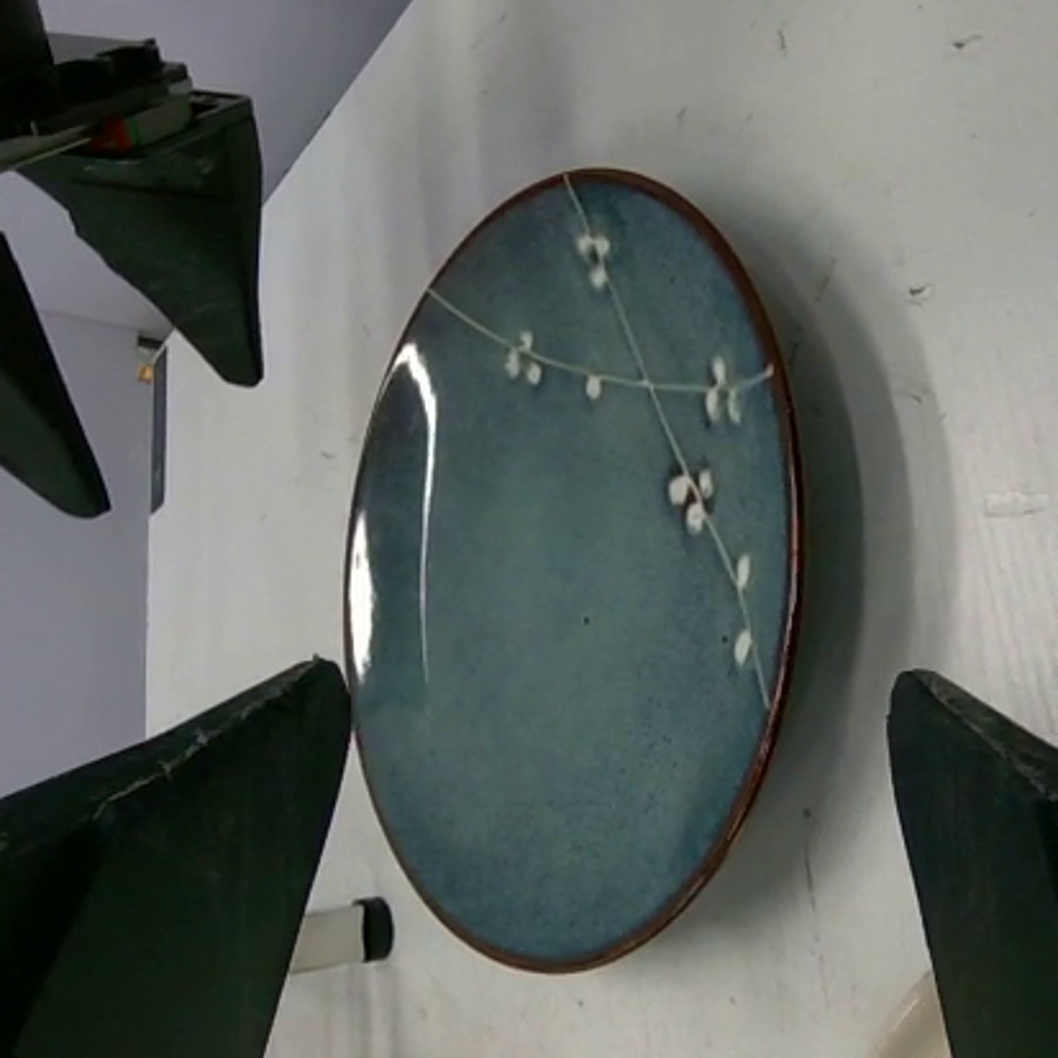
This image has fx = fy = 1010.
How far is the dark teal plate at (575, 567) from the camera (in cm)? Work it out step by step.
True size ≈ 20.1 cm
Opposite edges: (572, 175), (572, 967)
Size in the image = 967 - 175 = 792 px
Distance from the camera = focal length * true size / size in the image = 1010 * 20.1 / 792 = 25.6 cm
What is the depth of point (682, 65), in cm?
27.3
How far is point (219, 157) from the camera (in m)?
0.29
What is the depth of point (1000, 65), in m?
0.20
